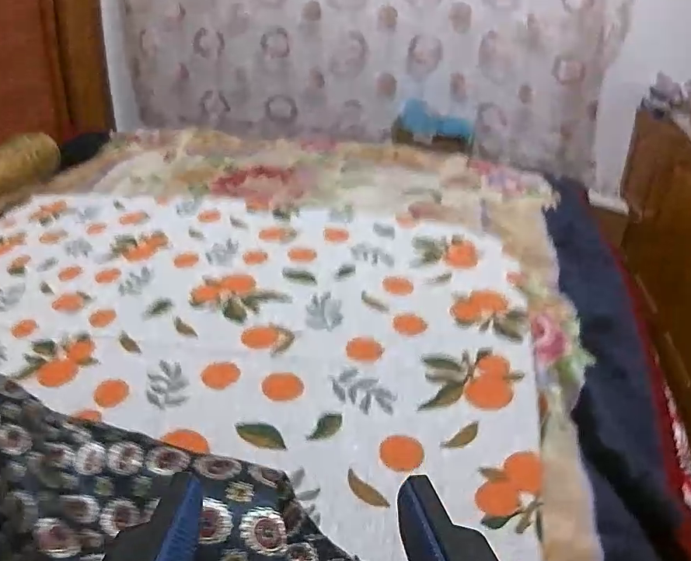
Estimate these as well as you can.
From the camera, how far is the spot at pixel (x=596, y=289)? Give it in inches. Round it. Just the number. 34
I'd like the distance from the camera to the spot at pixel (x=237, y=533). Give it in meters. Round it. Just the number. 0.13
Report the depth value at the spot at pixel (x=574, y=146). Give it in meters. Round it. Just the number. 1.92
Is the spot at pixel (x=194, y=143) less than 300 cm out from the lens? yes
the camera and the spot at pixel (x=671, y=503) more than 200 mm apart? yes
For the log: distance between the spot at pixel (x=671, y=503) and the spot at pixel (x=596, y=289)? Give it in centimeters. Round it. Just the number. 51
